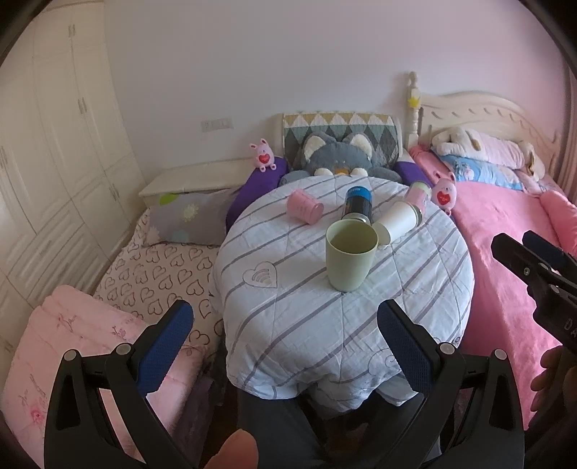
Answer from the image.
Prompt: To shift the view from the white paper cup at (399,219) toward the small pink cup at (303,206), should the camera pan left or right?
Response: left

Prompt: Horizontally speaking, is the small pink cup at (303,206) between the white paper cup at (399,219) and the right edge of the image?
Response: no

